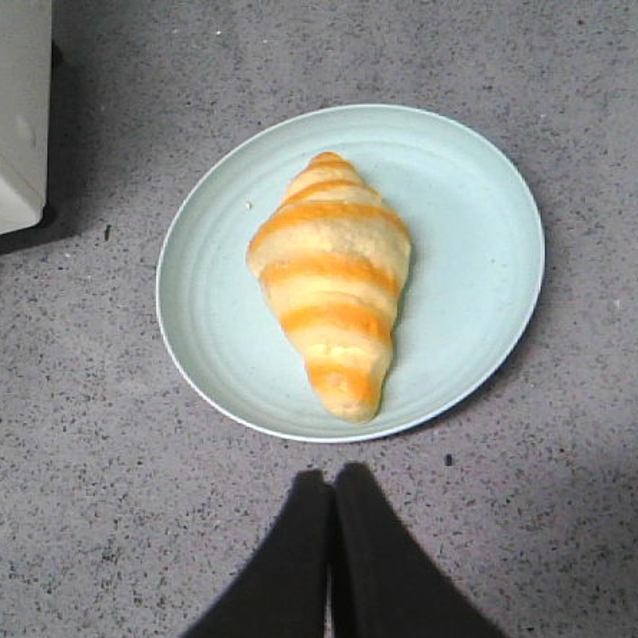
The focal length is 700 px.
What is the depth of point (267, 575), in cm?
8.1
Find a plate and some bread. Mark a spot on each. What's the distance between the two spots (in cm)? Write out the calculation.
Plate: at (460, 197), depth ~ 38.3 cm
Bread: at (327, 258), depth ~ 33.2 cm
Gap across the image ~ 8.2 cm
Depth gap = 38.3 - 33.2 = 5.1 cm
Straight-line distance = sqrt(gap across the image**2 + depth gap**2) = sqrt(8.2**2 + 5.1**2) = 9.7 cm
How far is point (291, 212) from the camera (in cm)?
34.2
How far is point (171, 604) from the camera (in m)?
0.320
